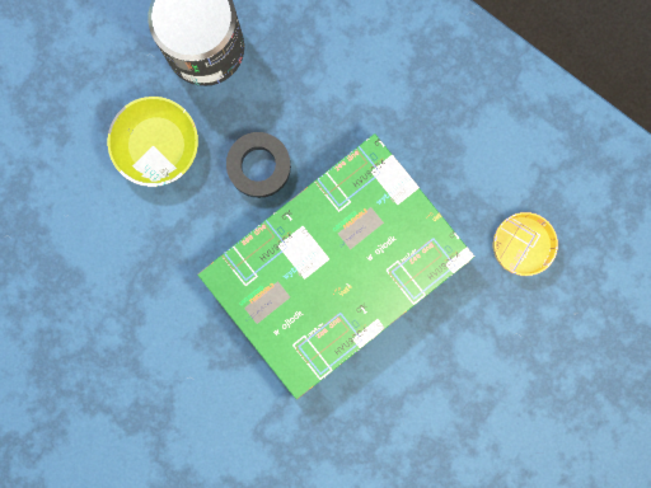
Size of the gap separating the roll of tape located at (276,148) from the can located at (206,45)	57 mm
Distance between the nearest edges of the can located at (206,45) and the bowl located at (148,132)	25 mm
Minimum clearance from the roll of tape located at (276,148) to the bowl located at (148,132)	28 mm
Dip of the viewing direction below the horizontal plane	86°
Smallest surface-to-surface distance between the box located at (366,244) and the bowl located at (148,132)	80 mm
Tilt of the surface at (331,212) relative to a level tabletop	0°
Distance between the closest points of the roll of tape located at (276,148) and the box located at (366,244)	18 mm
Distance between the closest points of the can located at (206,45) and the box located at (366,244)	129 mm
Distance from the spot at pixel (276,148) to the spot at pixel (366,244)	124 mm
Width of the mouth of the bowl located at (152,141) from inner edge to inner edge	78 mm
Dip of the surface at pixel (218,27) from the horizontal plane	0°
